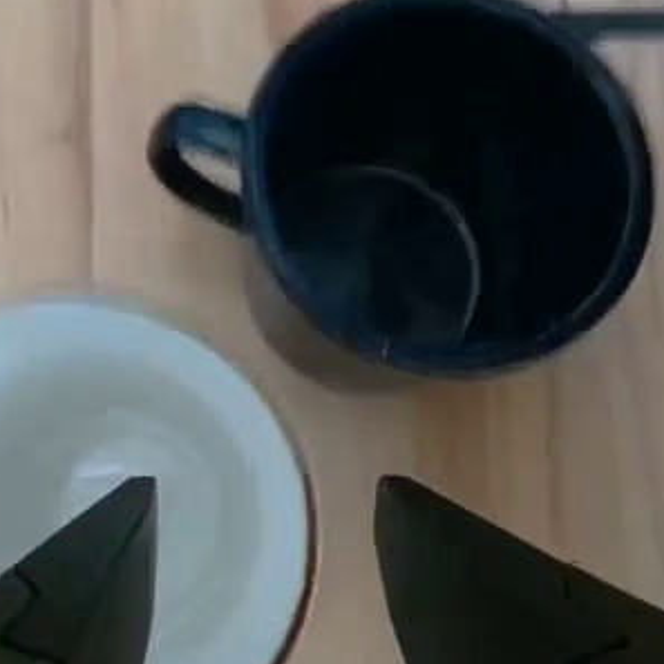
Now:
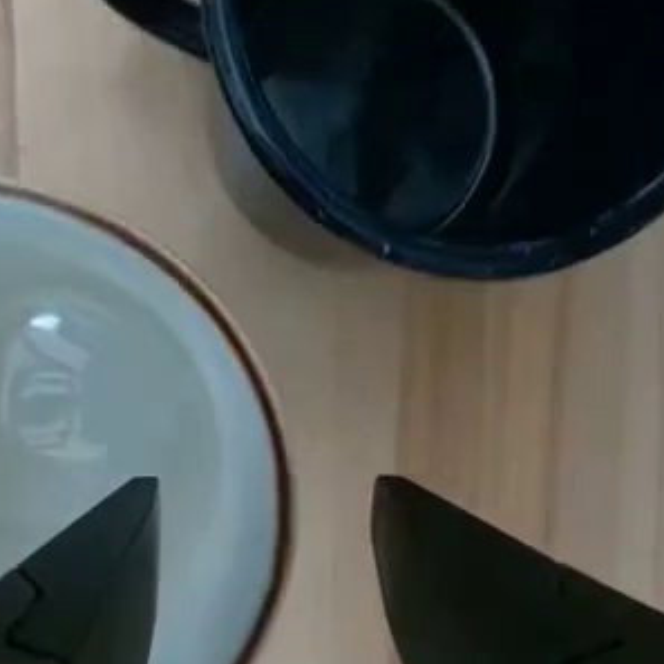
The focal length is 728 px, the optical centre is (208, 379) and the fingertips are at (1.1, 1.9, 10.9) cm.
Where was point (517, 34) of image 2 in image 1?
[484, 205]
